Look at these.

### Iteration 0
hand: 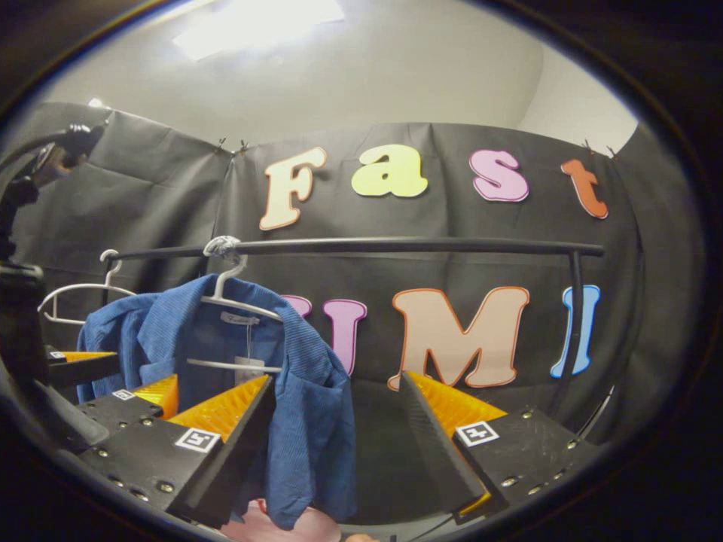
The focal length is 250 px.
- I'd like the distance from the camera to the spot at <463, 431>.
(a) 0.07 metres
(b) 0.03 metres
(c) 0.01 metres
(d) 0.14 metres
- a
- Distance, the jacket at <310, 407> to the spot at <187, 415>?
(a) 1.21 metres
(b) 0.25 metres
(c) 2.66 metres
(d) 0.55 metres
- b
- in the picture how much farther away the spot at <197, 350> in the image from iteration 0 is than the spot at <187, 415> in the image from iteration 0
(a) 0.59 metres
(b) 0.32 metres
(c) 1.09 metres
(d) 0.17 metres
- d

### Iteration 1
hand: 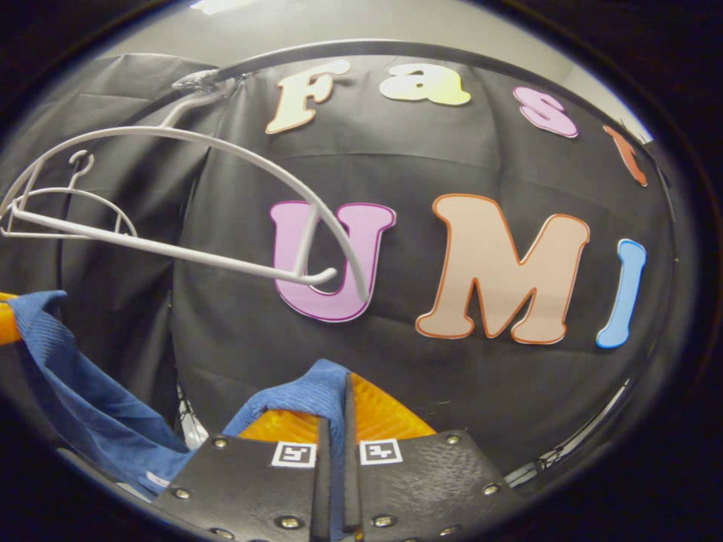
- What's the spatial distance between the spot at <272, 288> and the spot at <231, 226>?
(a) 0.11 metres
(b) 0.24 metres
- b
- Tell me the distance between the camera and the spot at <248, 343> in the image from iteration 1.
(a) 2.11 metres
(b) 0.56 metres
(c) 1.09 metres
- b

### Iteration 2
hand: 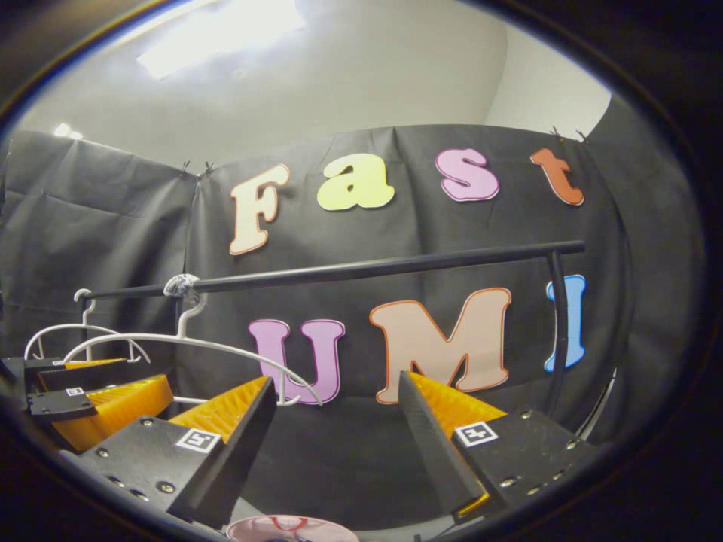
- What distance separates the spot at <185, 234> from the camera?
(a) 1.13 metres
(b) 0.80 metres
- b
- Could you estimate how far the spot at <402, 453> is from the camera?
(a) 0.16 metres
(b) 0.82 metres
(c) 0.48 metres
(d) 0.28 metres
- c
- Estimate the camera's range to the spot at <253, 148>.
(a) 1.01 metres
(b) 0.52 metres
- a
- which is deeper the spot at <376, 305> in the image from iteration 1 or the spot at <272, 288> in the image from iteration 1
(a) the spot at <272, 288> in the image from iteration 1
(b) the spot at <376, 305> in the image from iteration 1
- a
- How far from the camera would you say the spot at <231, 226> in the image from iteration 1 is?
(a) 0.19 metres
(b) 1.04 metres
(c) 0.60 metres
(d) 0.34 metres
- c
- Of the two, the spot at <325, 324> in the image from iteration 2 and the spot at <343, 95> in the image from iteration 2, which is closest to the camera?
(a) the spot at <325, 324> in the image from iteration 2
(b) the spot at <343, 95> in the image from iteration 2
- a
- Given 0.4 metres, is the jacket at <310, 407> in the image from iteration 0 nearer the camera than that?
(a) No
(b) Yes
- b
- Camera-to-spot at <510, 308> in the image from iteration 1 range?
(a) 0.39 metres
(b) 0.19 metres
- a
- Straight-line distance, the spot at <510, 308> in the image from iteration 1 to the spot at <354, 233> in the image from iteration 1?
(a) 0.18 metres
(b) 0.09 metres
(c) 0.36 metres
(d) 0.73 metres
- c
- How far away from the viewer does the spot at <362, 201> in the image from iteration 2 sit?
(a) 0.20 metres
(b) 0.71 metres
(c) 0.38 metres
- b
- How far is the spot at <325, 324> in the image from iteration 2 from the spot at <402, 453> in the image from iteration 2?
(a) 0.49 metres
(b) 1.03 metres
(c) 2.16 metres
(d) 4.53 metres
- a
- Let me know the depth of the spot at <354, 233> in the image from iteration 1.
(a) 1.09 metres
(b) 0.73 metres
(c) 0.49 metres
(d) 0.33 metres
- c
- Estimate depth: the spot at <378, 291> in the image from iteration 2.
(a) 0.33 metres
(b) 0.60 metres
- b
